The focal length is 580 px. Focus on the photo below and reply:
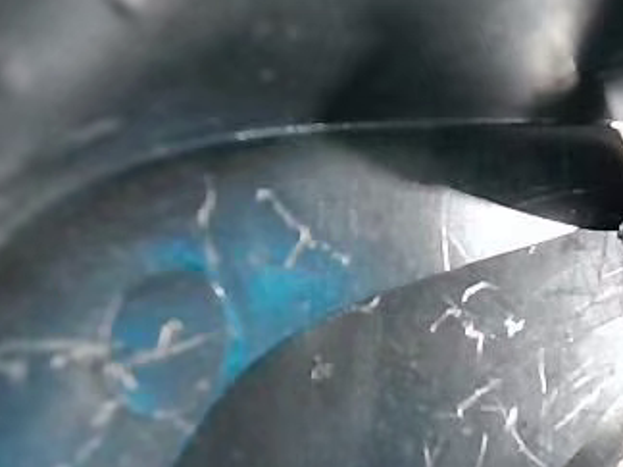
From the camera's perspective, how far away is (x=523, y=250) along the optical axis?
0.086 m

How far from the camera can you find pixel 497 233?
0.273ft

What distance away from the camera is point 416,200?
80mm

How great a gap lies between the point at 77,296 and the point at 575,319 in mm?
71

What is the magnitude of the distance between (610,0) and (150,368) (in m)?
0.066

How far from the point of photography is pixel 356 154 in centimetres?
7.8

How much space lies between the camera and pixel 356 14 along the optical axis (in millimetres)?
63

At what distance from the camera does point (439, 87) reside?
0.073 m

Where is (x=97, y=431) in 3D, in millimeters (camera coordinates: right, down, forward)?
(-22, 21, 67)

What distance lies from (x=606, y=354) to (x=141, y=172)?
76 mm

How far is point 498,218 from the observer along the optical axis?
83 mm

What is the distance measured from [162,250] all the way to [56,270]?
1.0cm

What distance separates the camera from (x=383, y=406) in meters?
0.078

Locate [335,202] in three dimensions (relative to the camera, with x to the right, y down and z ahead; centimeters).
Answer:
(0.3, -0.4, 7.7)

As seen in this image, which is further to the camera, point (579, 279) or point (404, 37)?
point (579, 279)

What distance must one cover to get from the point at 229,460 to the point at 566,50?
0.211 feet

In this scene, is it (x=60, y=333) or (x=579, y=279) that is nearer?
(x=60, y=333)

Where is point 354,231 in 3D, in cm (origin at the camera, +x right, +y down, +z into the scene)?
(0.6, 0.0, 7.8)

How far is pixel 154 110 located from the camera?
0.066m
